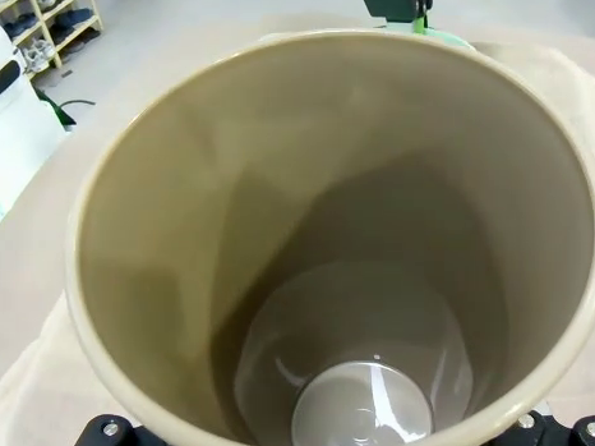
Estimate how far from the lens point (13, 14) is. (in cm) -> 238.1 cm
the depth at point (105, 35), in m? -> 2.866 m
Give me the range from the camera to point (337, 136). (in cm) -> 12.4 cm
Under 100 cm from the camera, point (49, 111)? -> yep
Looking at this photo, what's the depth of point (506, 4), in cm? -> 241.1 cm
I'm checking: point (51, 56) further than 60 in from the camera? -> yep
